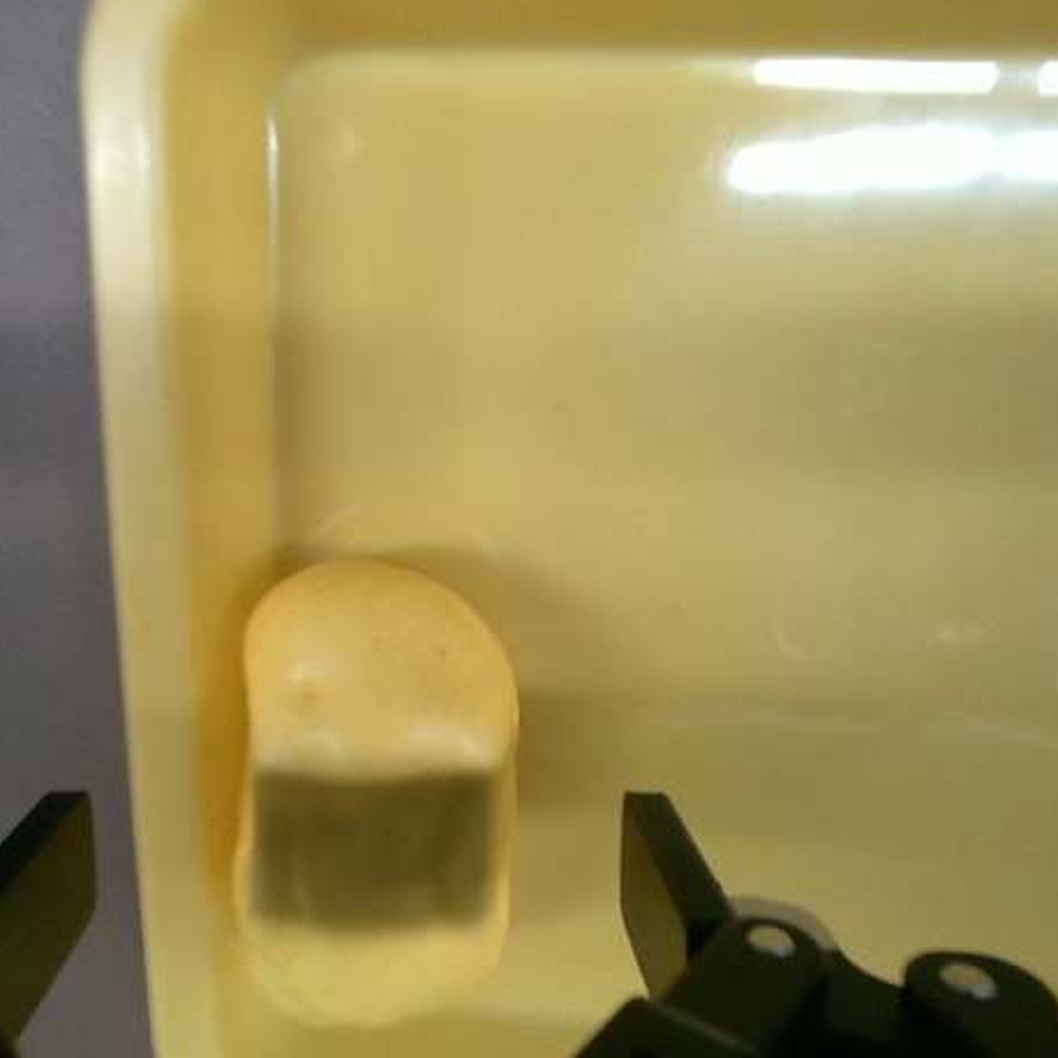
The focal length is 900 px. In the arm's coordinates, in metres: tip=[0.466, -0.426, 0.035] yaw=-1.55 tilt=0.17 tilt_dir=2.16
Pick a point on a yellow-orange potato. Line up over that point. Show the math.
Yellow-orange potato: at (373, 747)
Going straight down, the gripper lands at: (367, 831)
Gap right in the image ≈ 0.002 m
Gap up in the image ≈ 0.019 m
Image right, in the arm's axes = (cos(yaw), sin(yaw)) = (cos(-1.55), sin(-1.55)) = (0.021, -1.000)
Image up, in the arm's axes = (-sin(yaw), cos(yaw)) = (1.000, 0.021)
Move = gap right * image right + gap up * image up = 0.002 * (0.021, -1.000) + 0.019 * (1.000, 0.021) = (0.019, -0.002) m
New position = tip + move = (0.466, -0.426) + (0.019, -0.002) = (0.485, -0.428) m
Distance to move = sqrt(0.019^2 + (-0.002)^2) = 0.019 m
Lined up already (within 0.02 m)? 0.019 < 0.02, so yes
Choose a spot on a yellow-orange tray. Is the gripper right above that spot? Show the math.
Yellow-orange tray: at (733, 458)
Going straight down, the gripper lands at: (367, 831)
Gap right in the image ≈ 0.071 m
Gap up in the image ≈ 0.068 m
Image right, in the arm's axes = (cos(yaw), sin(yaw)) = (cos(-1.55), sin(-1.55)) = (0.021, -1.000)
Image up, in the arm's axes = (-sin(yaw), cos(yaw)) = (1.000, 0.021)
Move = gap right * image right + gap up * image up = 0.071 * (0.021, -1.000) + 0.068 * (1.000, 0.021) = (0.069, -0.070) m
New position = tip + move = (0.466, -0.426) + (0.069, -0.070) = (0.535, -0.496) m
Distance to move = sqrt(0.069^2 + (-0.070)^2) = 0.098 m
Lined up (within 0.02 m)? 0.098 >= 0.02, so no
